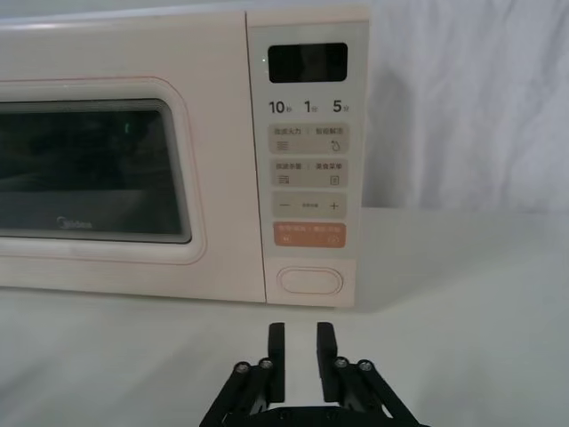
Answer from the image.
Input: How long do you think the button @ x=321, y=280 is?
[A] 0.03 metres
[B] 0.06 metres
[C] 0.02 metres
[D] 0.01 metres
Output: [B] 0.06 metres
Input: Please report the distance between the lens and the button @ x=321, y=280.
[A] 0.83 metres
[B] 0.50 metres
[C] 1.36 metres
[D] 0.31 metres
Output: [D] 0.31 metres
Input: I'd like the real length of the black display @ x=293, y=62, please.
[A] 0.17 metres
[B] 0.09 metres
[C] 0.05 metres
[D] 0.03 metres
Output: [C] 0.05 metres
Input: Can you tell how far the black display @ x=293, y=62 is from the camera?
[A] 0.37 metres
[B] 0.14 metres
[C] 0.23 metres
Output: [C] 0.23 metres
